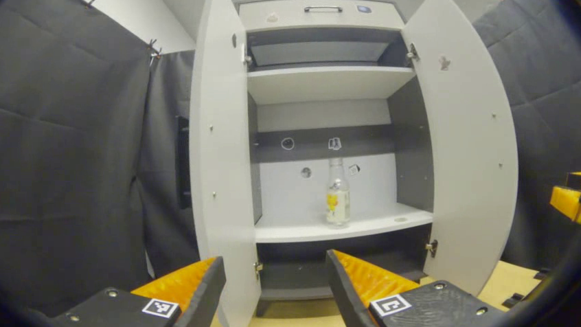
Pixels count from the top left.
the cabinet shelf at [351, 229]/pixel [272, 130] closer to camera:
The cabinet shelf at [351, 229]
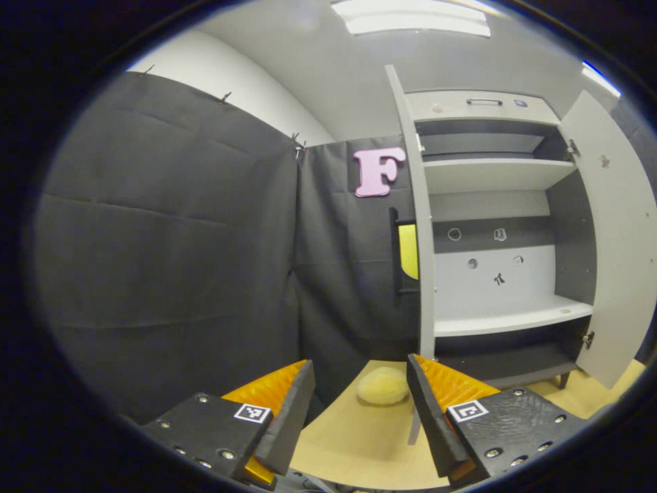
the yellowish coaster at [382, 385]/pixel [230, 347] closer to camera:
The yellowish coaster at [382, 385]
